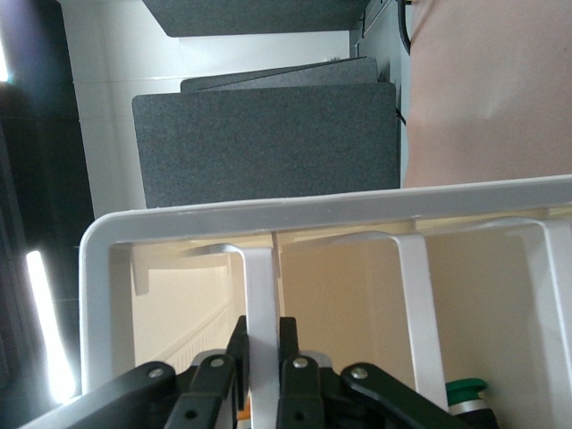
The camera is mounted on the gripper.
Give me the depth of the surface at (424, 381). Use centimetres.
14.3 centimetres

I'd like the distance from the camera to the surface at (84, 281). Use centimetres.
13.6 centimetres

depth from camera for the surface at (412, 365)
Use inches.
6.3 inches

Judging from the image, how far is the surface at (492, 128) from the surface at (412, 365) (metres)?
0.279 metres

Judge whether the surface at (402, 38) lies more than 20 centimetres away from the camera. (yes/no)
yes

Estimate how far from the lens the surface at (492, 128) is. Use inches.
13.4 inches

